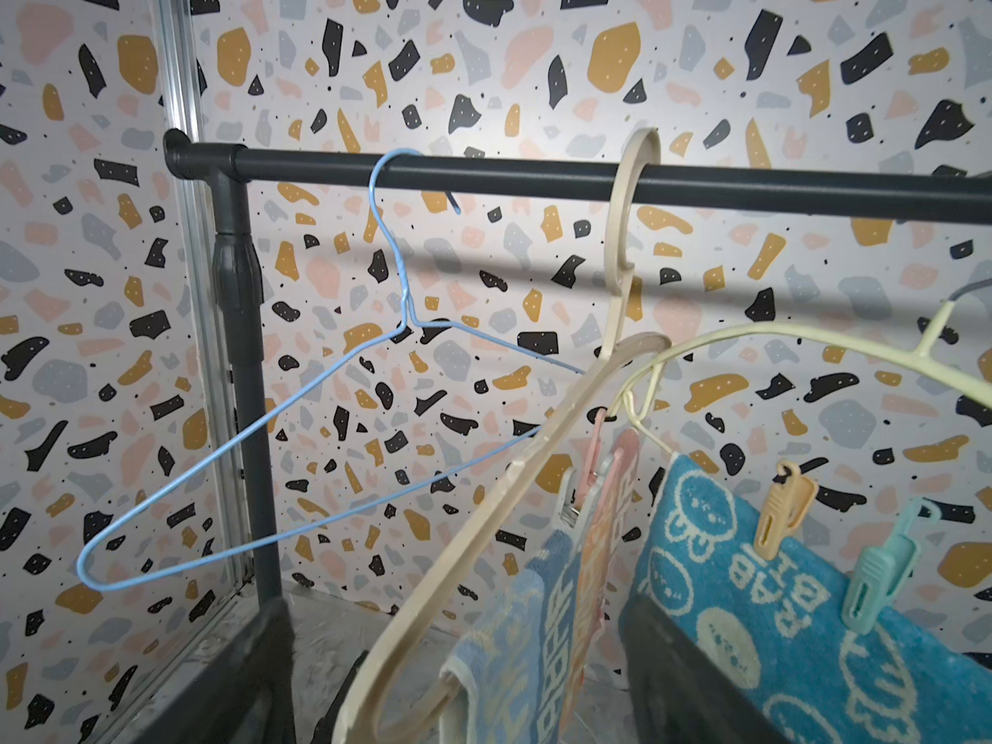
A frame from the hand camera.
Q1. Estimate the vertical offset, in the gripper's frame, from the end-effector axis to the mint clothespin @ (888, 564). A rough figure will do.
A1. Down by 0.10m

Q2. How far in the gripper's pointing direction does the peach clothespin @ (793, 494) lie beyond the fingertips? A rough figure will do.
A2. 0.15m

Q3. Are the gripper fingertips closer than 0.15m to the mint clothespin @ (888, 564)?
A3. No

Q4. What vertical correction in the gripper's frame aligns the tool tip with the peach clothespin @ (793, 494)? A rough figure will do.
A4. Down by 0.09m

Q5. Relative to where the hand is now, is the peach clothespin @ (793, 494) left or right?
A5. Right

